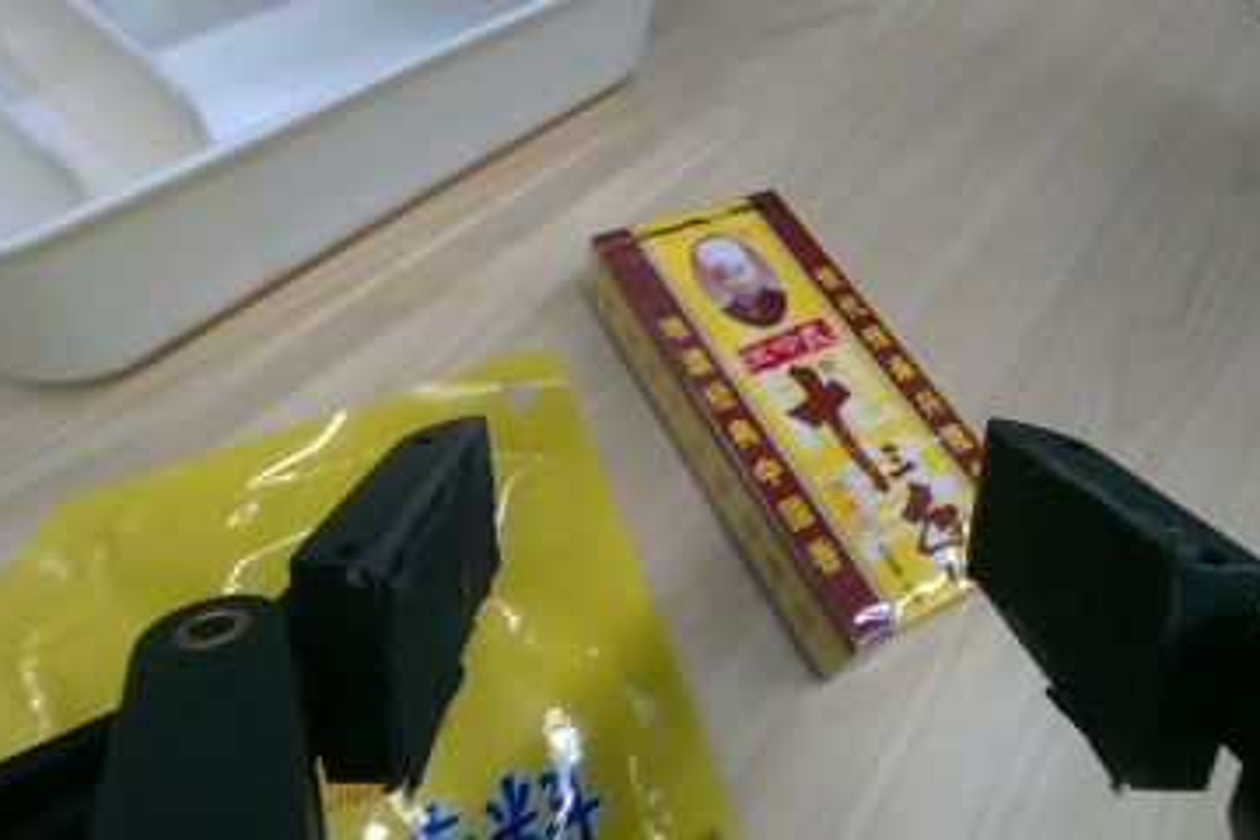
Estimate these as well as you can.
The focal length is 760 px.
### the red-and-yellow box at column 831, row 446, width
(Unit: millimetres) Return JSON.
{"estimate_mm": 61}

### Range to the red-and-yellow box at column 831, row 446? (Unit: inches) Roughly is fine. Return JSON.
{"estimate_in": 7}

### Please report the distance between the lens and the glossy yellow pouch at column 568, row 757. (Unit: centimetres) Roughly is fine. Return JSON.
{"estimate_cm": 13}

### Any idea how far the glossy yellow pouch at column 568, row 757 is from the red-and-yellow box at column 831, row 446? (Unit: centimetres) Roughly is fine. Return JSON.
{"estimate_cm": 9}

